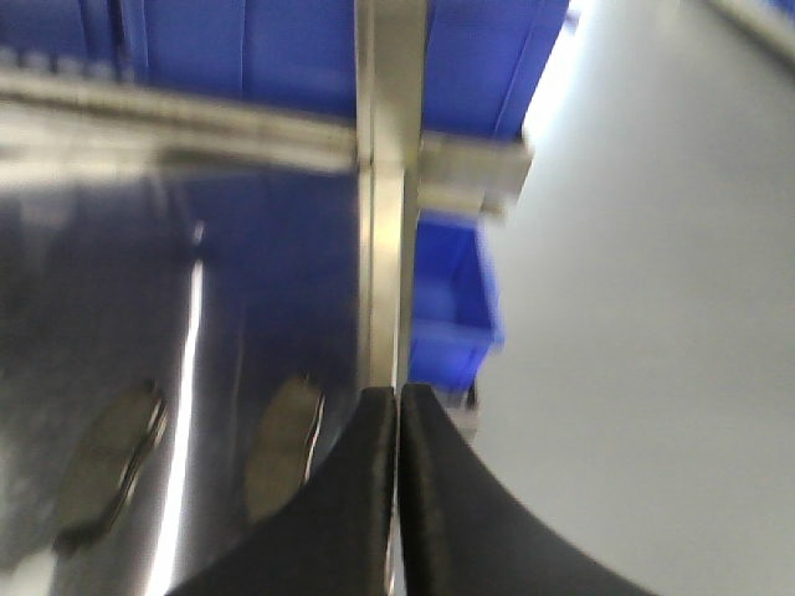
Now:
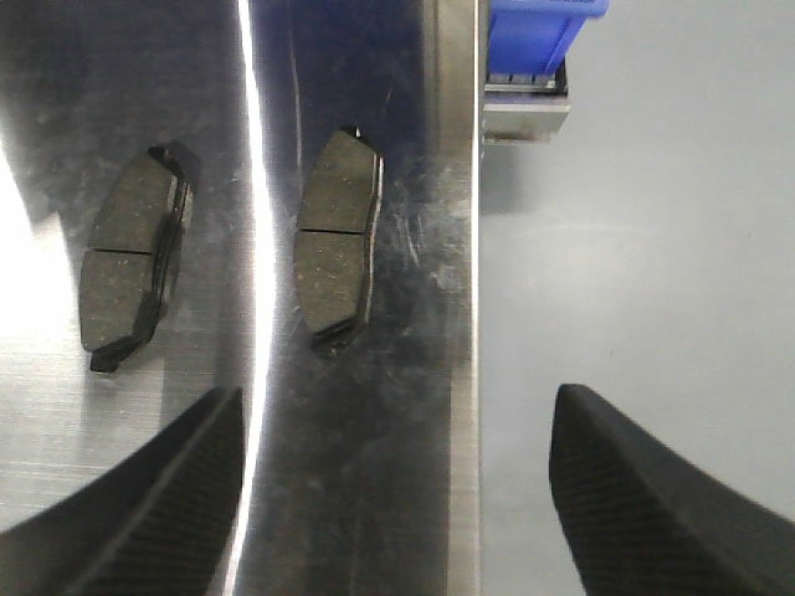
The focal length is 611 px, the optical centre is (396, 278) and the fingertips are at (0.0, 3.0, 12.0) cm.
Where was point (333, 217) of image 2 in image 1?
[282, 433]
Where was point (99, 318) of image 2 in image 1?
[75, 502]
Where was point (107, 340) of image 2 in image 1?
[77, 520]
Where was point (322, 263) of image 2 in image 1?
[269, 466]
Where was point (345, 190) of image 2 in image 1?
[294, 416]
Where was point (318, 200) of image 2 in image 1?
[272, 421]
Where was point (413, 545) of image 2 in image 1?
out of view
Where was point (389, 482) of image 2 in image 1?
out of view
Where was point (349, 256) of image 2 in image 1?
[291, 462]
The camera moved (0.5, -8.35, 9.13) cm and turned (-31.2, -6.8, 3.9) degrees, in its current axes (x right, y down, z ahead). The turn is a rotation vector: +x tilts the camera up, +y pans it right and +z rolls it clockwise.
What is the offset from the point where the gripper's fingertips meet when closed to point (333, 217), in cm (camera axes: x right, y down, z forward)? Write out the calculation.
Match in image 1: (282, 433)
Lens distortion: small
Corrected for the turn = (282, 433) rotated by (31.2, 6.8, -3.9) degrees = (356, 97)
Parallax in y = 97 − 217 = -120 px
Pixels from centre = 97 − 278 = -181 px
Depth = (focal length × move down − pixels from centre × move ahead) / parallax = (611 × (-8.35) − (-181) × 9.13) / (-120) = (-5101.85 − (-1652.53)) / (-120) = -3449.32 / (-120) = 28.7 cm
Right of the camera = (x − centre x) × depth / focal length = (333 − 396) × 28.7 / 611 = -3.0 cm
Down from the camera = (y − centre y) × depth / focal length = (217 − 278) × 28.7 / 611 = -2.9 cm
Offset = (right, down, depth) − fingertips = (-3.0, -2.9, 28.7) − (0.0, 3.0, 12.0) = (-3.0, -5.9, 16.7) cm
Between the fingers? no
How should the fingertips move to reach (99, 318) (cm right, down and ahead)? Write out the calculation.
Match in image 1: (75, 502)
Lens distortion: small
Corrected for the turn = (75, 502) rotated by (31.2, 6.8, -3.9) degrees = (180, 173)
Parallax in y = 173 − 318 = -145 px
Pixels from centre = 173 − 278 = -105 px
Depth = (focal length × move down − pixels from centre × move ahead) / parallax = (611 × (-8.35) − (-105) × 9.13) / (-145) = (-5101.85 − (-958.65)) / (-145) = -4143.2 / (-145) = 28.6 cm
Right of the camera ≈ -13.7 cm
Down from the camera ≈ 1.9 cm
Offset = (right, down, depth) − fingertips = (-13.7, 1.9, 28.6) − (0.0, 3.0, 12.0) = (-13.7, -1.1, 16.6) cm
Between the fingers? no
